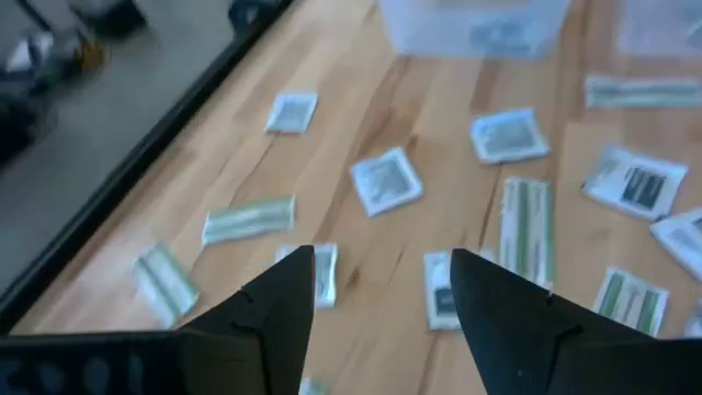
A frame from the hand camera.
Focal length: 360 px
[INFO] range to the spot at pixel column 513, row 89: 35 centimeters
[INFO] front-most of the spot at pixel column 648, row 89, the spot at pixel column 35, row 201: The spot at pixel column 648, row 89
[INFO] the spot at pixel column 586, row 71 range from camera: 35 centimeters
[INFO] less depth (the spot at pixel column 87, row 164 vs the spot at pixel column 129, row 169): The spot at pixel column 129, row 169
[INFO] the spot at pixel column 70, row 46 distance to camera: 256 centimeters
